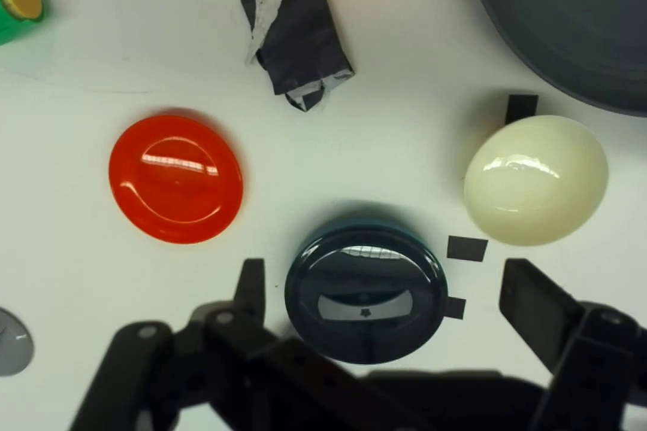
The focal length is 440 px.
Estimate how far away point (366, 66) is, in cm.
28.3
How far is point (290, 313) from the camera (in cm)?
32.5
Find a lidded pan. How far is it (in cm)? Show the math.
Pixel: (366, 281)
Endpoints: (285, 301), (447, 287)
Size in pixels = sqrt((447 - 285)^2 + (301 - 287)^2) = 163 px
Real size ≈ 11.4 cm
Distance = focal length * real size / size in pixels = 440 * 11.4 / 163 = 30.8 cm
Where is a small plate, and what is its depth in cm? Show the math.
Pixel: (537, 180)
Endpoints: (491, 137), (582, 224)
Size in pixels = sqrt((582 - 491)^2 + (224 - 137)^2) = 126 px
Real size ≈ 8.3 cm
Distance = focal length * real size / size in pixels = 440 * 8.3 / 126 = 29.0 cm
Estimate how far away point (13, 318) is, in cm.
38.9
